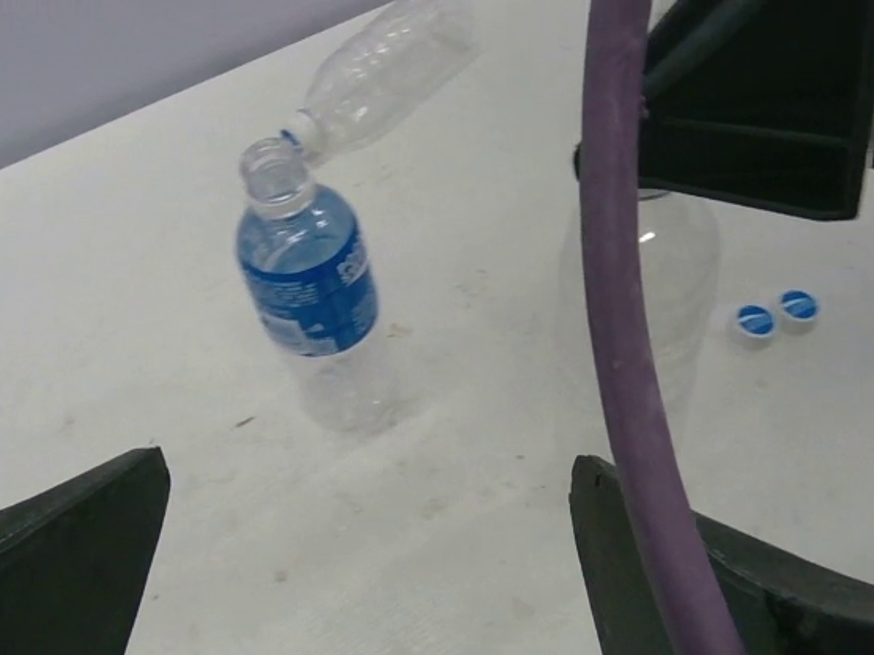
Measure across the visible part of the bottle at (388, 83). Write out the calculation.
True span: about 7.7 cm
Endpoints: (351, 39), (410, 109)
Span in pixels = sqrt((410 - 351)^2 + (109 - 39)^2) = 92 px
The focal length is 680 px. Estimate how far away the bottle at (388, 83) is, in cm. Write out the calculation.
Depth = focal length * true span / span in pixels = 680 * 7.7 / 92 = 56.9 cm
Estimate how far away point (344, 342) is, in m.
0.359
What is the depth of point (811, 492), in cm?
41.4
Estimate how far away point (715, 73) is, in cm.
17.3
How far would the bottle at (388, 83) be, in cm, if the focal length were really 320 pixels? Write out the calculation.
Depth = focal length * true span / span in pixels = 320 * 7.7 / 92 = 26.8 cm
